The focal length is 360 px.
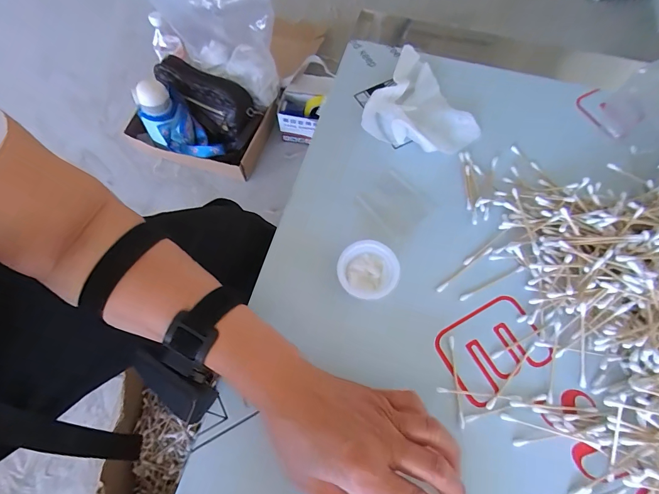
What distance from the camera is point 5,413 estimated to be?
28.0 centimetres

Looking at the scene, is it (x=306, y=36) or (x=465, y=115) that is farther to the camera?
(x=306, y=36)

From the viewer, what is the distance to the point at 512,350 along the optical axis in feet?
1.037

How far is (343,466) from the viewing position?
234 mm

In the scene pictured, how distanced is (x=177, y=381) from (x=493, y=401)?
0.258 metres

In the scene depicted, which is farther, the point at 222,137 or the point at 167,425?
the point at 222,137

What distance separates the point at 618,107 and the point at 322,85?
0.708m

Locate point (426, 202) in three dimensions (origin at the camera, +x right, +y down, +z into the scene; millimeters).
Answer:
(103, -48, 376)

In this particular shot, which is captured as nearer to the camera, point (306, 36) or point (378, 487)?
point (378, 487)

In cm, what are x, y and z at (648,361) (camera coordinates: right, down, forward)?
(25.3, 9.1, 28.0)

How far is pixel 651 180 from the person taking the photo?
1.149 ft

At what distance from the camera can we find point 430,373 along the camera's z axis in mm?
307

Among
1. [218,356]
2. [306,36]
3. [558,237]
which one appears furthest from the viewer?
[306,36]

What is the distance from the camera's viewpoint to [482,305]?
1.096 ft

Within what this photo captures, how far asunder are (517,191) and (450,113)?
0.371ft

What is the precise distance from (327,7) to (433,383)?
48.85 inches

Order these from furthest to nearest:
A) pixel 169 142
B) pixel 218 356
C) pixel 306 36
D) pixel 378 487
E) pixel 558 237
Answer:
pixel 306 36
pixel 169 142
pixel 558 237
pixel 218 356
pixel 378 487

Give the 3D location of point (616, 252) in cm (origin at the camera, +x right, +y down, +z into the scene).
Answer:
(26.2, 0.5, 32.2)

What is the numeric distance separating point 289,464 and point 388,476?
6.8 cm

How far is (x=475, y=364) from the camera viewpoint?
1.032 ft

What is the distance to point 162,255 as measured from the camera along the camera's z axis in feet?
0.908

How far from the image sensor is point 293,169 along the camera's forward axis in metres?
0.949

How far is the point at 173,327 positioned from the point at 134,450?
202 mm
